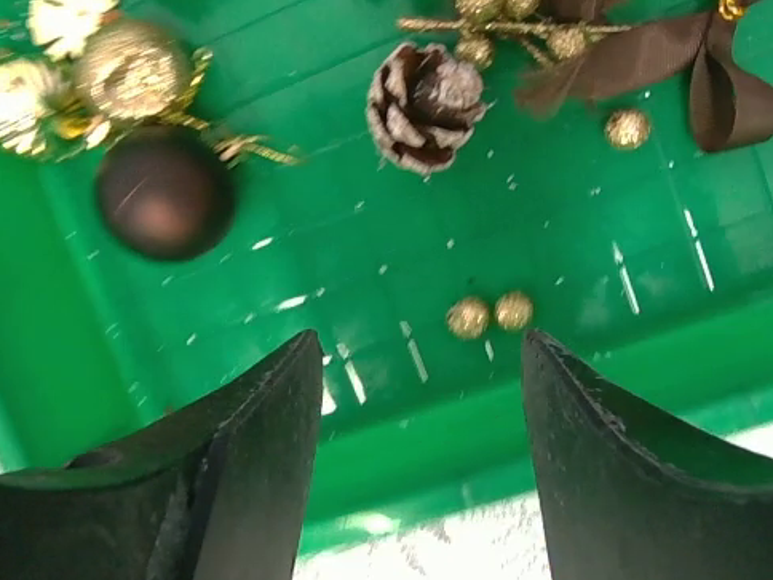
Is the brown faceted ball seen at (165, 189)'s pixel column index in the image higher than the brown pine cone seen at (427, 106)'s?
No.
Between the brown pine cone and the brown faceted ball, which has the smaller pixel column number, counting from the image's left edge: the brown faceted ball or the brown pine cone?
The brown faceted ball.
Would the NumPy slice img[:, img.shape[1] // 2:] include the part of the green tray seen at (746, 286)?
Yes.
